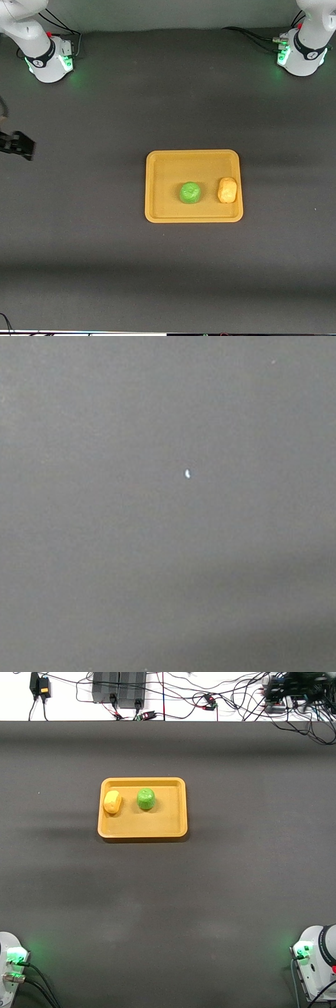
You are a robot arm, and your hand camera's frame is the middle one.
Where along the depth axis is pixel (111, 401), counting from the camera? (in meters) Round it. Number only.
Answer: 0.50
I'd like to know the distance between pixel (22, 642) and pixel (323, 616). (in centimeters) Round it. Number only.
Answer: 29
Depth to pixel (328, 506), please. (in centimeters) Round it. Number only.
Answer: 52
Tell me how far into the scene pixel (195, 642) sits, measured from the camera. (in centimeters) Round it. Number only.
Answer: 52
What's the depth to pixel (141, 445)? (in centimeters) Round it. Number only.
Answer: 51
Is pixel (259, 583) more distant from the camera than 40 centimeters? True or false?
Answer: True
